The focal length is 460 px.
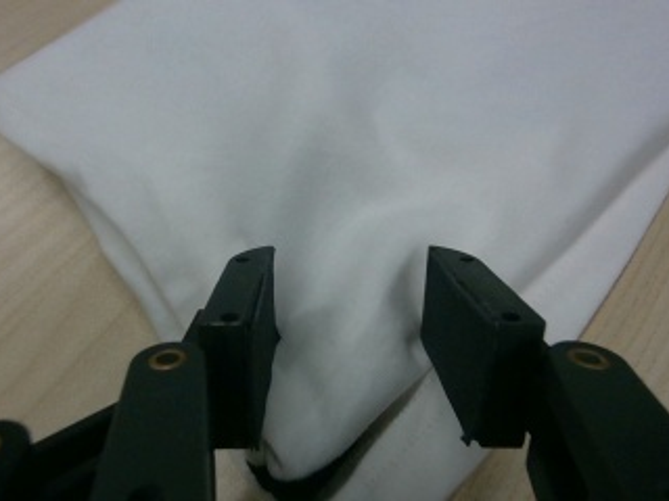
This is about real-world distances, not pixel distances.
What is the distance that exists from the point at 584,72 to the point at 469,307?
4.86 inches

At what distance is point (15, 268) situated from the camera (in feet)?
0.40

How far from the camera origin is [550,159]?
13.1 centimetres

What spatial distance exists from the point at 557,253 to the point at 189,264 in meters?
0.09

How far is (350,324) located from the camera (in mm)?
95

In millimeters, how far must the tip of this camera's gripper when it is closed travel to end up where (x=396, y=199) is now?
23

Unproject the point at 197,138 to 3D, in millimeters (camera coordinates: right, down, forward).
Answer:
(-40, -32, 129)

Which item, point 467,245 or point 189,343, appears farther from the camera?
point 467,245

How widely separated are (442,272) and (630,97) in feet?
0.37

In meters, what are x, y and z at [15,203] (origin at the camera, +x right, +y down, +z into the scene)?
(-0.098, -0.014, 0.134)

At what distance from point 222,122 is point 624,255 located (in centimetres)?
11.7

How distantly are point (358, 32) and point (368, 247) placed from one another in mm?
92

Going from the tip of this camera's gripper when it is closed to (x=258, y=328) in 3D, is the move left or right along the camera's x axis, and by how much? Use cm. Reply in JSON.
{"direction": "left", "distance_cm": 1.8}

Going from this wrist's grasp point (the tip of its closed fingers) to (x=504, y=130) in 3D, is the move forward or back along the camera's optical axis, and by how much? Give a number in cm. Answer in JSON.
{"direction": "forward", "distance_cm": 2.0}

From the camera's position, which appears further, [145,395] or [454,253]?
[454,253]

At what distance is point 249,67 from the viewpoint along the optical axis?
0.476 feet

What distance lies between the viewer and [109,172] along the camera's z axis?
120 millimetres

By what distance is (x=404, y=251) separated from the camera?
0.10m

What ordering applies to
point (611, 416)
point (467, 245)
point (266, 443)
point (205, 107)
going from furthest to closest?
point (205, 107) → point (467, 245) → point (266, 443) → point (611, 416)

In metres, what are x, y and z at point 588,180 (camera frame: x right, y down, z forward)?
(0.074, -0.020, 0.134)

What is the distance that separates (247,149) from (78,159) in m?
0.05

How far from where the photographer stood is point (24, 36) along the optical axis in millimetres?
176

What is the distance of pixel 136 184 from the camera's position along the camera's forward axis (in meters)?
0.12

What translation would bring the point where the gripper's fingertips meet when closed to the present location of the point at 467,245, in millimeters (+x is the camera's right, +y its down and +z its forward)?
(26, -9, -8)

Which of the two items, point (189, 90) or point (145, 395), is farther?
point (189, 90)

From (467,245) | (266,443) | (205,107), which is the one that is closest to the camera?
(266,443)

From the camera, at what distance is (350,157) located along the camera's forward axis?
12.4 cm
